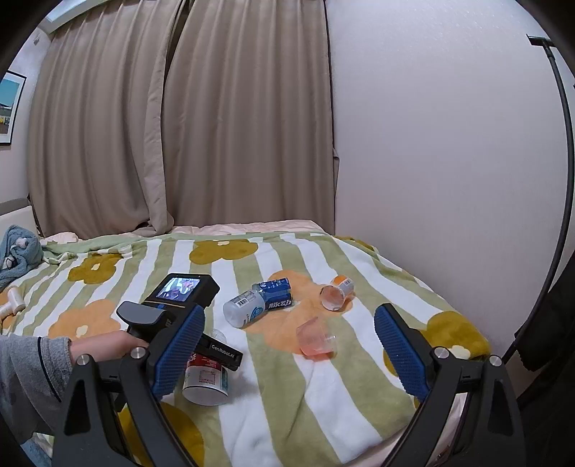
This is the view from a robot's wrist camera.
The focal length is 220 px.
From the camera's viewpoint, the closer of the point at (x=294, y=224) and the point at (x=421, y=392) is the point at (x=421, y=392).
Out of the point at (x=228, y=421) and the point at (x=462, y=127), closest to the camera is the point at (x=228, y=421).
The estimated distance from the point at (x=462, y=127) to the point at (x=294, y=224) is 38 in.
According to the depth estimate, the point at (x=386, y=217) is 35 in from the camera.
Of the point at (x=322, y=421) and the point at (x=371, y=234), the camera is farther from the point at (x=371, y=234).
